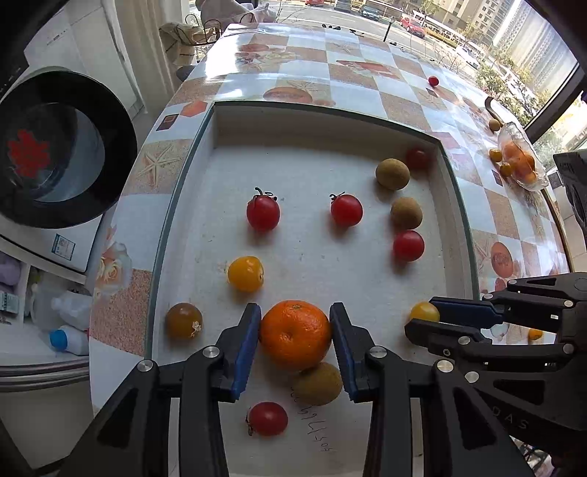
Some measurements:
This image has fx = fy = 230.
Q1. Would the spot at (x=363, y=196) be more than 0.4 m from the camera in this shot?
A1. Nope

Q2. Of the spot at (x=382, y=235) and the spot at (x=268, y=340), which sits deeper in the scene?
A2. The spot at (x=382, y=235)

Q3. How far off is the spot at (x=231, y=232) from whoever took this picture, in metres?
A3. 0.152 m

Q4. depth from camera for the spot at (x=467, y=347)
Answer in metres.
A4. 0.080 m

